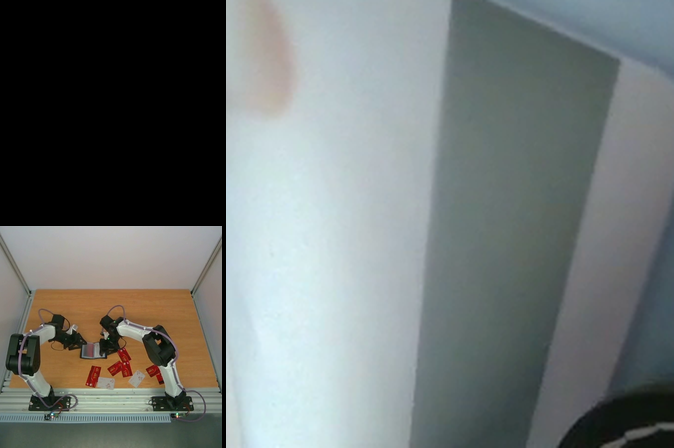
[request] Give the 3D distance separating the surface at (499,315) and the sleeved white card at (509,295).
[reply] 0.1 inches
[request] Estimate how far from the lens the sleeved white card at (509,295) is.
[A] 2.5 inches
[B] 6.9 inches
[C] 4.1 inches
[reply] A
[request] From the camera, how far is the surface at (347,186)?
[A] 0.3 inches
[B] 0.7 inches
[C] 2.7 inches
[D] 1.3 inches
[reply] C
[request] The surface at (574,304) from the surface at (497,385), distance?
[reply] 0.5 inches
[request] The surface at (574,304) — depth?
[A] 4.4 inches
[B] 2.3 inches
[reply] B
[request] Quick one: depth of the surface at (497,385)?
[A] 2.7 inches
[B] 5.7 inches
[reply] A
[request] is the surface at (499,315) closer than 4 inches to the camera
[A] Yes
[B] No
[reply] A
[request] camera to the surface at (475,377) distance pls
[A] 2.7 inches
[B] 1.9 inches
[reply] A
